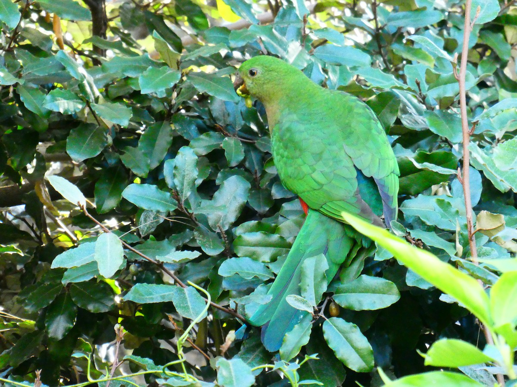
**How far off is the brown branch at <163, 268> from the green parrot at <319, 177>? Tell me briefly.**
approx 9.7 in

**Which one is closer up, the brown branch at <163, 268> or the green parrot? Tell me briefly.**
Closer: the brown branch

